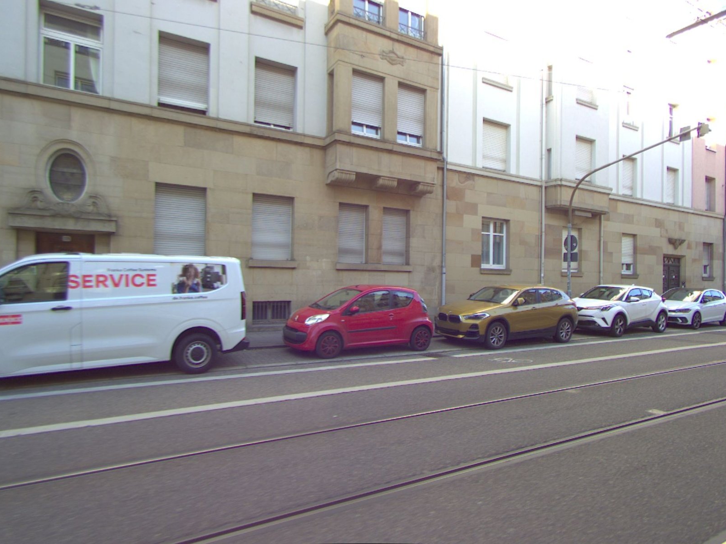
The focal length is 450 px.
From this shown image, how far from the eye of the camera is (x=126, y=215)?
1064 cm

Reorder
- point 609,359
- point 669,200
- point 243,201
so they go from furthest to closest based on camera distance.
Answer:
point 669,200 → point 243,201 → point 609,359

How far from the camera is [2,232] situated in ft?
31.2

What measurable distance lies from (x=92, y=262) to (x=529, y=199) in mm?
15310

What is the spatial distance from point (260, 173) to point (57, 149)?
4.56m

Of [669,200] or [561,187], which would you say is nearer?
[561,187]

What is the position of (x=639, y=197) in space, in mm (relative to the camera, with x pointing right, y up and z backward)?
(13243, 3420, -21167)

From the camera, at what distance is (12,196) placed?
31.5 feet

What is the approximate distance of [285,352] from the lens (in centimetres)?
922

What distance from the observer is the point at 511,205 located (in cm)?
1697

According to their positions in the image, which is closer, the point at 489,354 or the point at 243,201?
the point at 489,354

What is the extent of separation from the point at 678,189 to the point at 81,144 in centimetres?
2644

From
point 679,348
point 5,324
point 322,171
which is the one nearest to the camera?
point 5,324

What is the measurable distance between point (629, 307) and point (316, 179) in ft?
34.6

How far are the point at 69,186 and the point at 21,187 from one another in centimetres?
96

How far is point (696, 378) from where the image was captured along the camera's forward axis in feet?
22.4

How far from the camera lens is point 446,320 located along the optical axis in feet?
36.7

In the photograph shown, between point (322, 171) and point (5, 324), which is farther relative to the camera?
point (322, 171)

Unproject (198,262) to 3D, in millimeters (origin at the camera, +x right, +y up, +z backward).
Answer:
(-2836, 160, -7750)

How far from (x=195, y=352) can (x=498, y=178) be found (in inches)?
508

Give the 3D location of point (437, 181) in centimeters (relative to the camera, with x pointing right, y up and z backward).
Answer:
(255, 299, -1528)

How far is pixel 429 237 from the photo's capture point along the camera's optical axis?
1509 cm

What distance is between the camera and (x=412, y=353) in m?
9.48
